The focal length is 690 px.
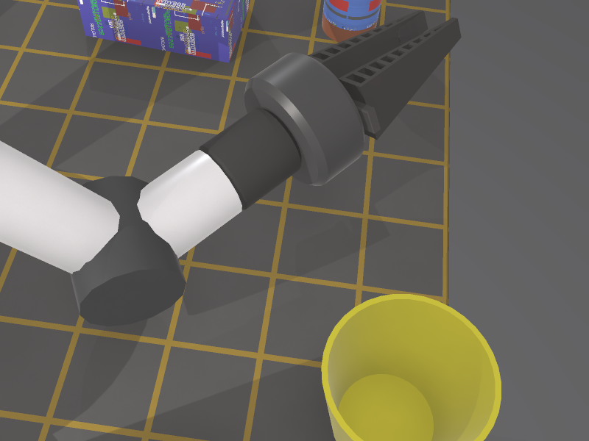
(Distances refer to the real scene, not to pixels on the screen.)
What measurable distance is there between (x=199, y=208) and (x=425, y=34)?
0.18m

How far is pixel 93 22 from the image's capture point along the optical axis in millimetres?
541

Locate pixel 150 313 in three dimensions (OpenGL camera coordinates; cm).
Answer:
(-8.2, -5.3, -39.7)

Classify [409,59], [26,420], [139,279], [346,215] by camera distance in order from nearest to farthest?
[139,279]
[26,420]
[409,59]
[346,215]

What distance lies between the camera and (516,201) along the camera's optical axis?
1.25 metres

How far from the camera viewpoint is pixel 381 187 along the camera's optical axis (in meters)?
0.49

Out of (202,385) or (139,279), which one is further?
(202,385)

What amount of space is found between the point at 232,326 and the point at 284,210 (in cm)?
9.3

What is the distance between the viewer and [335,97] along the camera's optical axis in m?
0.40

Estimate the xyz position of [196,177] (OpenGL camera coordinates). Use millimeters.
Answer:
(-55, 24, -387)

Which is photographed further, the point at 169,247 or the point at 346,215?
the point at 346,215

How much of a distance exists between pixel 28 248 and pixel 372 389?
0.21 metres

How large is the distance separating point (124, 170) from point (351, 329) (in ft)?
0.71

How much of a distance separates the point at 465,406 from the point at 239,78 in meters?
0.30

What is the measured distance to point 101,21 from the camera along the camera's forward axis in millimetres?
539

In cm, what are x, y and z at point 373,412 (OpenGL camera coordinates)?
(4.5, -11.1, -39.8)

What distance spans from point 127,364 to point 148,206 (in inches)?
3.91

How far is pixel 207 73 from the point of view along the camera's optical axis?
54.2 centimetres

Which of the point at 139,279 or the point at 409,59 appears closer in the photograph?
the point at 139,279

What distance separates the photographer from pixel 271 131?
40.0cm

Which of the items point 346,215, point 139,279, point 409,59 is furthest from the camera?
point 346,215

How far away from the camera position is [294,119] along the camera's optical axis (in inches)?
15.39

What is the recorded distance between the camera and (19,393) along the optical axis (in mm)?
396
